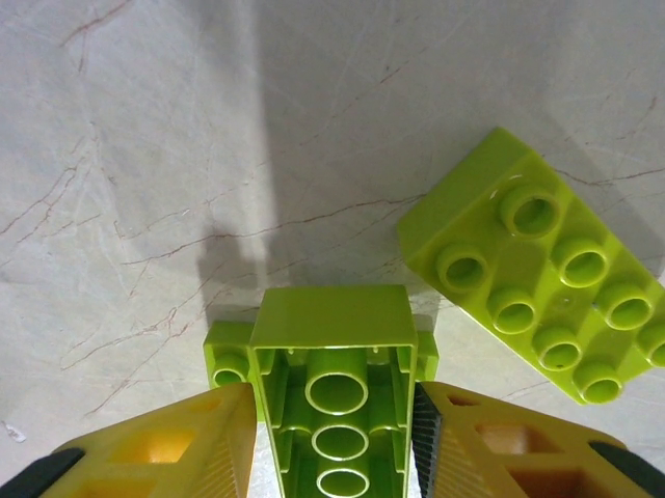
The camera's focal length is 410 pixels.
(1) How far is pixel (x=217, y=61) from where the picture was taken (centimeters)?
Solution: 8.3 centimeters or so.
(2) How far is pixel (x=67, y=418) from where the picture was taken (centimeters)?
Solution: 14.2 centimeters or so.
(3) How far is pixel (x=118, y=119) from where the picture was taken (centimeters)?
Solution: 9.0 centimeters or so.
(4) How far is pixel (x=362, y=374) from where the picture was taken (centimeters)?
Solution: 8.9 centimeters or so.
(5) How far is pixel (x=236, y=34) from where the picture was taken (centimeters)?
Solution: 8.1 centimeters or so.
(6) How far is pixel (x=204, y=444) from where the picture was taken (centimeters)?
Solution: 6.4 centimeters or so.
